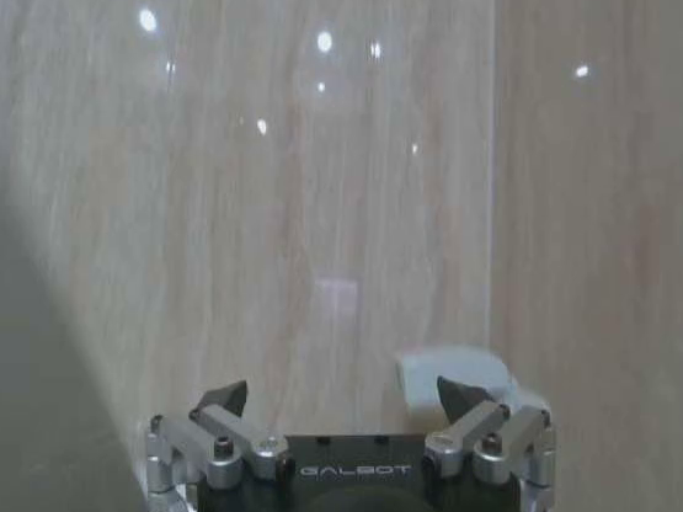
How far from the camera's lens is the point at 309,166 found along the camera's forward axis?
394 millimetres

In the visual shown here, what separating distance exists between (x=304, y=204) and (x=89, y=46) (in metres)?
0.234

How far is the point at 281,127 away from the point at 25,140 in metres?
0.235

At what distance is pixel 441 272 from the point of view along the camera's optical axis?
40.1 centimetres

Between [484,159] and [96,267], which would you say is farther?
[484,159]

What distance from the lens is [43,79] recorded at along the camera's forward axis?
0.361 metres

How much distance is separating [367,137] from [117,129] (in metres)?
0.241

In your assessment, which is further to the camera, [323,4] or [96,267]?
[323,4]

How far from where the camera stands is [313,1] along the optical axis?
0.413m

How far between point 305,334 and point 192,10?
0.266 m

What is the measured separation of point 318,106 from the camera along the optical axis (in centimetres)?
40.2

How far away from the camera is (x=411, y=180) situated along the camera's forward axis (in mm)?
408

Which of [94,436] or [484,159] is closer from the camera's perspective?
[94,436]

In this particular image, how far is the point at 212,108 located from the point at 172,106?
3.7cm

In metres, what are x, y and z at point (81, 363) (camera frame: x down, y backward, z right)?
(0.075, -0.357, -0.243)

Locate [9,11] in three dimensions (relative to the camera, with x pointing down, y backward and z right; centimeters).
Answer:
(-17.1, -36.1, -31.1)

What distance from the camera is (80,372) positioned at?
1.174 ft

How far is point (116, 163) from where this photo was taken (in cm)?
36.5

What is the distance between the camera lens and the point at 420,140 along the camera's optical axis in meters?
0.413

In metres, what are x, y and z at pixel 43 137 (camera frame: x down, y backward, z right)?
(-0.083, -0.356, -0.276)

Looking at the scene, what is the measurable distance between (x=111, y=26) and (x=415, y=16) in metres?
0.305
